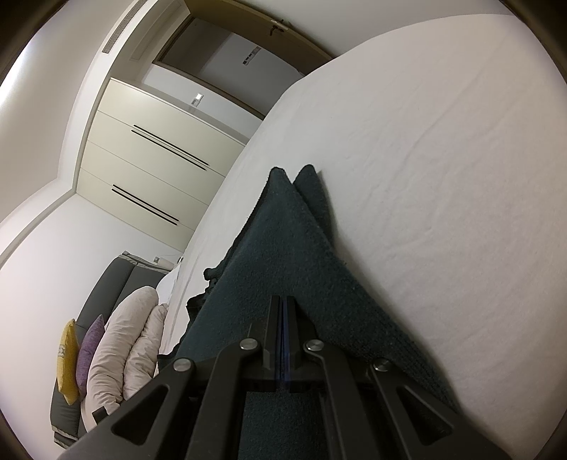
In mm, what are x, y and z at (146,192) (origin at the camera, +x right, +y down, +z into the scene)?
(-1577, -617, 2110)

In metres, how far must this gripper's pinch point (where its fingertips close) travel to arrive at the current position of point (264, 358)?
0.056

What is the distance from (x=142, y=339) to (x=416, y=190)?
108.4cm

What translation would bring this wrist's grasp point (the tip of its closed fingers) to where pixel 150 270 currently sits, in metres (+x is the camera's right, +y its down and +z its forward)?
(-1.320, 0.210, 1.732)

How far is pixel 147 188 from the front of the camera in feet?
6.835

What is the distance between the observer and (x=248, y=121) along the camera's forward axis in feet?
7.657

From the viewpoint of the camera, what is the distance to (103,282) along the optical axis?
1413mm

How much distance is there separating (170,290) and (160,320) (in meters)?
0.443

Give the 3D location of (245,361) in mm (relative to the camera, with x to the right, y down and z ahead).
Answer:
(-14, 43, 72)

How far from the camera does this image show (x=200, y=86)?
201.6cm

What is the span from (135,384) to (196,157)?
2098 mm

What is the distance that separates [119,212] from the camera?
2.149 meters

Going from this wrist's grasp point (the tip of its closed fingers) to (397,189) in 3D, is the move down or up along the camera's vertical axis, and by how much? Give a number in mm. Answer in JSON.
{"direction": "up", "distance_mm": 68}

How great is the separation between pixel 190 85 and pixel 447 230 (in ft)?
9.867

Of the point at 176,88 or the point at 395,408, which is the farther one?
the point at 176,88

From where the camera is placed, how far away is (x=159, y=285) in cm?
151.8

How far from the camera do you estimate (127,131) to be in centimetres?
167.3

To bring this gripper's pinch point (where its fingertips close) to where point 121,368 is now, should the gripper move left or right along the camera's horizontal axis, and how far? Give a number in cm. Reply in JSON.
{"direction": "left", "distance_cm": 65.8}

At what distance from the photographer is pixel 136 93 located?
4.809 feet

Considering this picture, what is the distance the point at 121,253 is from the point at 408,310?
2.667m

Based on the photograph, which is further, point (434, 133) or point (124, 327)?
point (124, 327)

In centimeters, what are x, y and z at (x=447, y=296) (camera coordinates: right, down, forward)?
(6.0, 1.9, 6.1)

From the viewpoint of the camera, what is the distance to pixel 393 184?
0.111m

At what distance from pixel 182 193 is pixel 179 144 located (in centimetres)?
56.9

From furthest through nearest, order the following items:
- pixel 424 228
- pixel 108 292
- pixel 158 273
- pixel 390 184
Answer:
pixel 158 273
pixel 108 292
pixel 390 184
pixel 424 228

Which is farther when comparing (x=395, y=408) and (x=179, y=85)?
(x=179, y=85)

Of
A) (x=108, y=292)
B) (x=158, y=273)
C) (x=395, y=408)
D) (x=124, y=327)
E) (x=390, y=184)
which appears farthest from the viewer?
(x=158, y=273)
